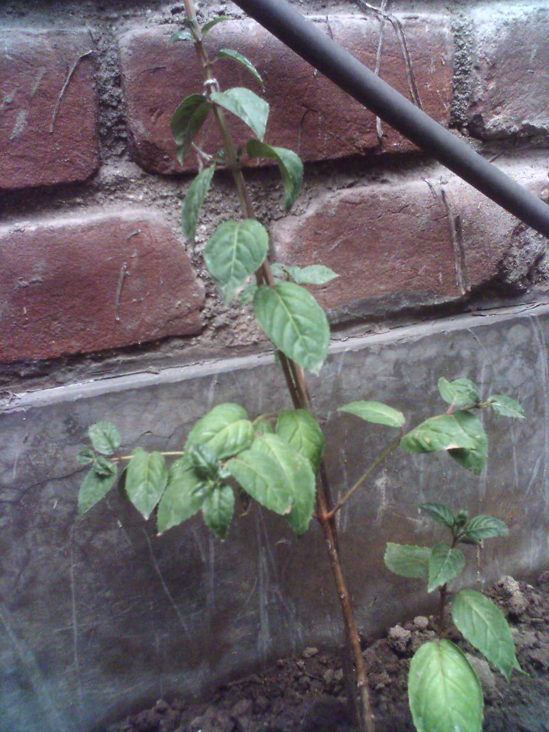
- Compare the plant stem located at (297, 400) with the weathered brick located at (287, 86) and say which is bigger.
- The plant stem
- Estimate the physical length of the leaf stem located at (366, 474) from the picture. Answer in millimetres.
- Roughly 71 mm
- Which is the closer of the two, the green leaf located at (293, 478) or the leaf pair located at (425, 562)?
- The green leaf
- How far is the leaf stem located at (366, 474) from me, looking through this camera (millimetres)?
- Roughly 477 mm
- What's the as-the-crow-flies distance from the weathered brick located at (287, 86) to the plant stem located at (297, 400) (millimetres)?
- Roughly 231 mm
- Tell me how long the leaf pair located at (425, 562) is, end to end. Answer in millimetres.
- Roughly 53 mm
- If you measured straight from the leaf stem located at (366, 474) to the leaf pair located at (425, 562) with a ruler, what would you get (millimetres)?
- Roughly 79 mm
